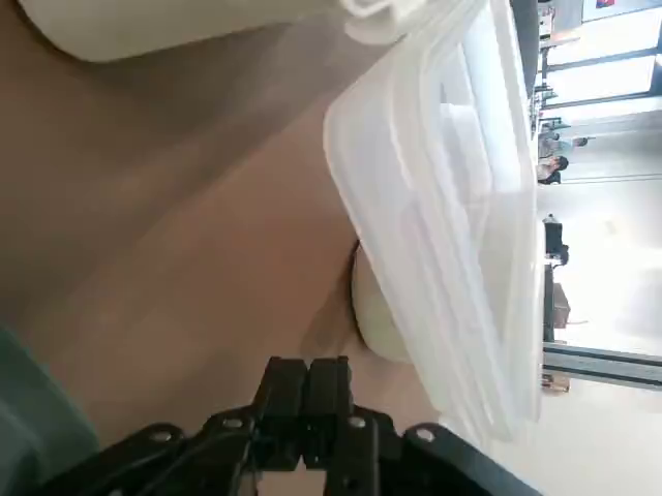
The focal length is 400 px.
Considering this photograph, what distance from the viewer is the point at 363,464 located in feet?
0.28

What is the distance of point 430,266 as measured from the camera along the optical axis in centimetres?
10.7

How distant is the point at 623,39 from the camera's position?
5054 mm

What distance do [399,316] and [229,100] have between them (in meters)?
0.14

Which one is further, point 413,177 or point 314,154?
point 314,154

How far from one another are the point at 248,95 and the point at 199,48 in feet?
0.12

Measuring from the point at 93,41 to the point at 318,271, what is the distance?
193 millimetres

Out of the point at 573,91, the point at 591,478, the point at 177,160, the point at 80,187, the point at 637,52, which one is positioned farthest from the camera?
the point at 573,91

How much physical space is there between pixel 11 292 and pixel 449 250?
0.13 m

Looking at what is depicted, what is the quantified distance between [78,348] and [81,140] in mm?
73

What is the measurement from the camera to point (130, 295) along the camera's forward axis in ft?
0.51

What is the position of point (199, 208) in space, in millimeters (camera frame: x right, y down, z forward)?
(-63, -21, 186)

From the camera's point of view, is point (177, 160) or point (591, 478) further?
point (591, 478)

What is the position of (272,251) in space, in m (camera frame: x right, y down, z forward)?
(-0.036, 0.000, 0.237)

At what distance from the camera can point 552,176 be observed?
5.75 metres

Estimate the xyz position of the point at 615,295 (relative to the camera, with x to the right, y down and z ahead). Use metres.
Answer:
(3.210, 0.488, 4.517)

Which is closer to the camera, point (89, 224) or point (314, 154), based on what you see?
point (89, 224)

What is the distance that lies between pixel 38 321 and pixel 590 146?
6971mm

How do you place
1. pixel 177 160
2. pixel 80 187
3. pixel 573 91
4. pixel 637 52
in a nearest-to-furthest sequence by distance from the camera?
pixel 80 187
pixel 177 160
pixel 637 52
pixel 573 91

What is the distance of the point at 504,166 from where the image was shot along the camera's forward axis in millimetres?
305

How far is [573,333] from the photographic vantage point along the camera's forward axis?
4.45 metres

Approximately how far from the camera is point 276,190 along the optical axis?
0.24 m

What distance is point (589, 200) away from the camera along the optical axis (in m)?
5.34
